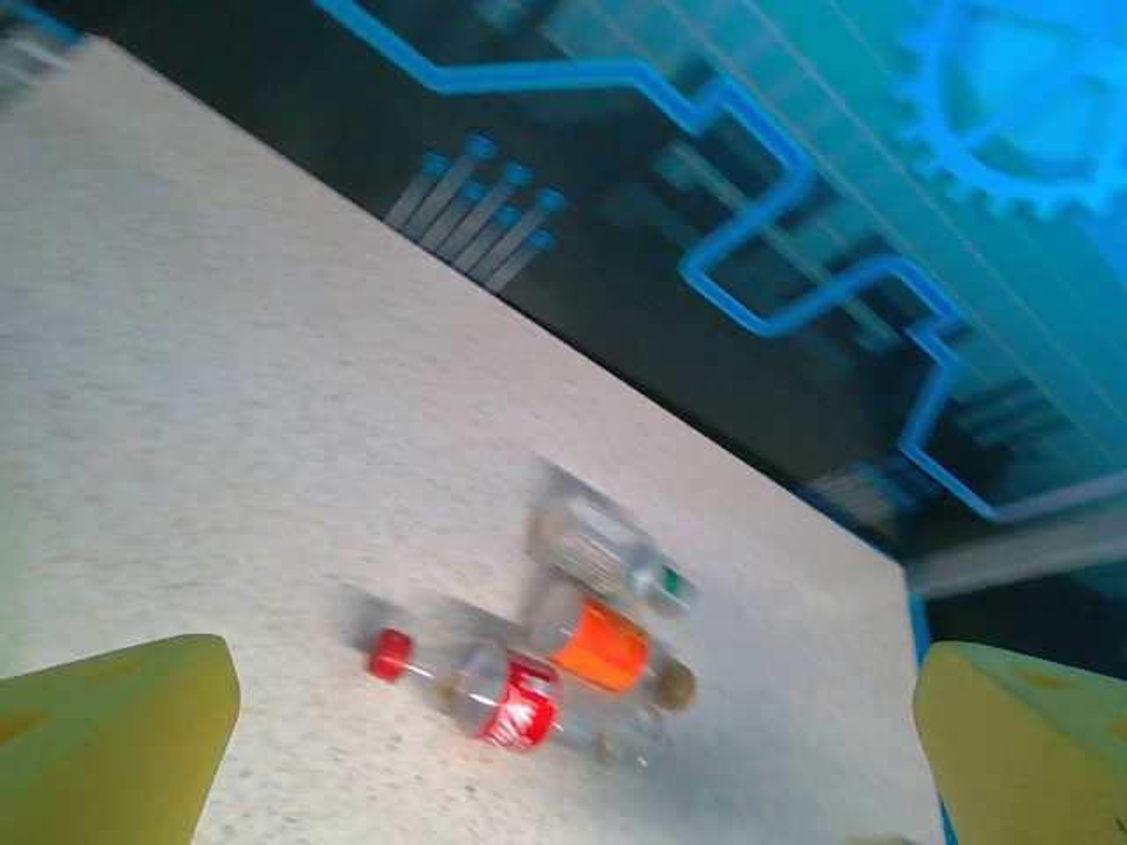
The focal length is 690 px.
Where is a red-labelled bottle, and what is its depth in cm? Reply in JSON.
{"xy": [506, 699], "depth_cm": 44.2}
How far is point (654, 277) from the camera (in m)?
0.640
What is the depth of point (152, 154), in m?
0.503
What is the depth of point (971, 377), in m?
0.692
